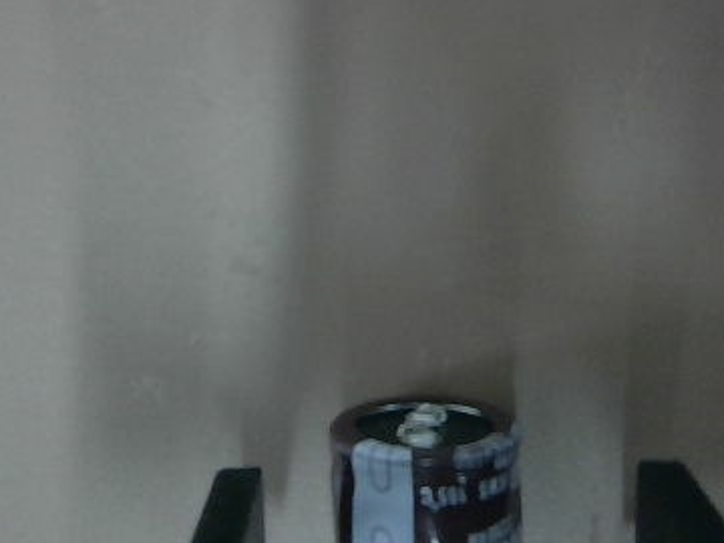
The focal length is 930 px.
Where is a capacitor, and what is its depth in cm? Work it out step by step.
Position in the image: (423, 467)
Edge pixels: (339, 531), (520, 526)
Span in the image = sqrt((520 - 339)**2 + (531 - 526)**2) = 181 px
Real span ~ 2.7 cm
Distance = focal length * real span / span in the image = 930 * 2.7 / 181 = 13.9 cm
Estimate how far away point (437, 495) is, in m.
0.135
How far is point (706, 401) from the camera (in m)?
0.158
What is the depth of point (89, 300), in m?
0.166
